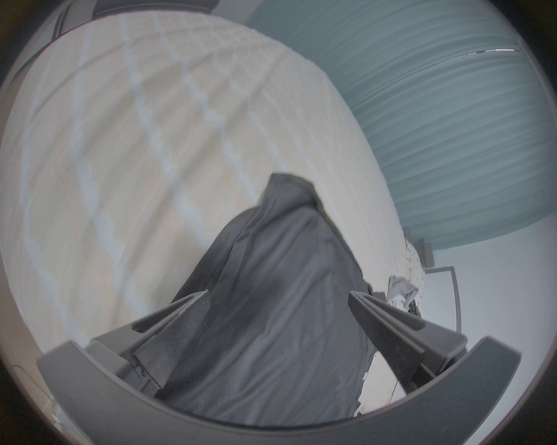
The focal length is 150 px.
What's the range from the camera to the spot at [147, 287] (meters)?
approximately 0.088 meters
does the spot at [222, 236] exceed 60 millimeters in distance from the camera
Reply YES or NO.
YES
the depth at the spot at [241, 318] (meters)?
approximately 0.131 meters
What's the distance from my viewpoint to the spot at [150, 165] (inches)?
approximately 4.1 inches
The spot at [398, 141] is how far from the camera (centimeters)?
approximately 98.0 centimeters
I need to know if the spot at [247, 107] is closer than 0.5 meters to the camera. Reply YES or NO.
YES
